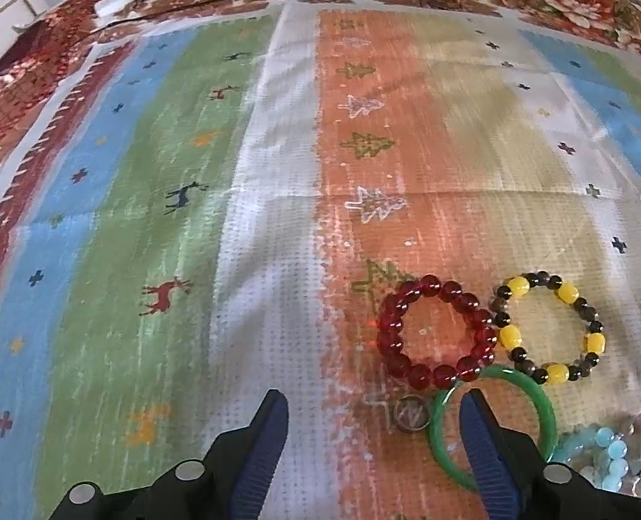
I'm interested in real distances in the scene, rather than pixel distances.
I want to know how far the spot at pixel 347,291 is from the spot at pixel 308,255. about 36 millimeters
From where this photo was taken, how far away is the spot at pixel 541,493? about 60 millimeters
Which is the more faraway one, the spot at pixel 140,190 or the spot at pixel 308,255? the spot at pixel 140,190
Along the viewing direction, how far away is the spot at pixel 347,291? about 227 millimeters
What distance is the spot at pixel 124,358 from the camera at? about 208 millimeters
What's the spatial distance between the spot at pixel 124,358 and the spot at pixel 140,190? about 145 millimeters
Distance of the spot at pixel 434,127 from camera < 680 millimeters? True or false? true
